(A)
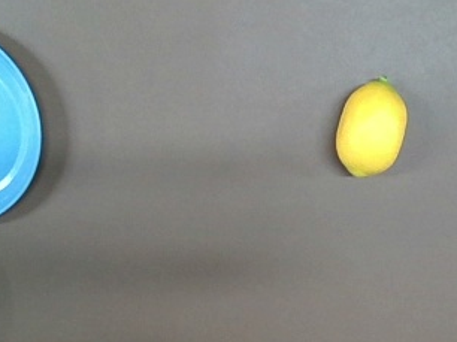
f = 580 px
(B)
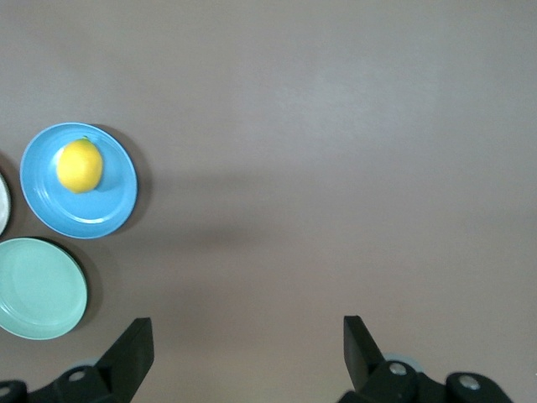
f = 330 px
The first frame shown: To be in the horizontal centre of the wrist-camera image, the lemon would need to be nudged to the left.
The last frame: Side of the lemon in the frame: left.
